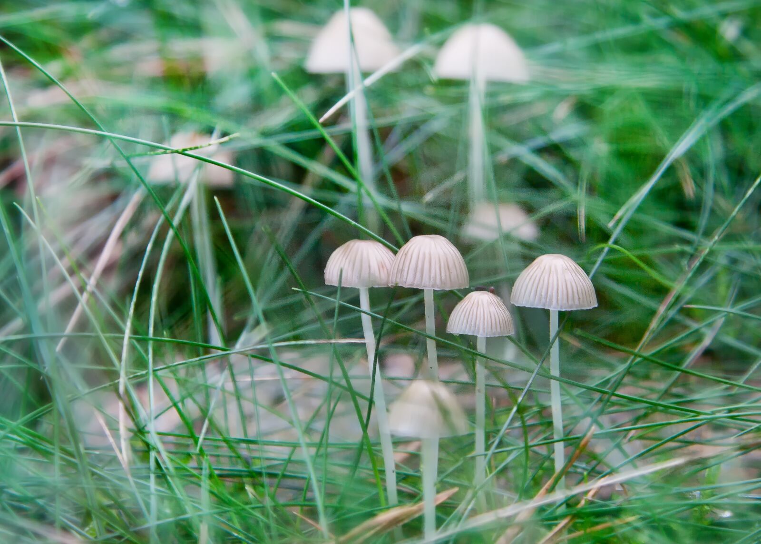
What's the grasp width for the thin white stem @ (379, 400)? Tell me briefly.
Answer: 2 mm
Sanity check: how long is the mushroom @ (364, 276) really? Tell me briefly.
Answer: Roughly 50 mm.
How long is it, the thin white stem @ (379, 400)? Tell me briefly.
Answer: Looks like 41 mm.
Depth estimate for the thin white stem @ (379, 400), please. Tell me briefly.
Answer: The camera is 165 mm from the thin white stem @ (379, 400).
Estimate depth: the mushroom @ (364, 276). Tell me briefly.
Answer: 161 mm, roughly.
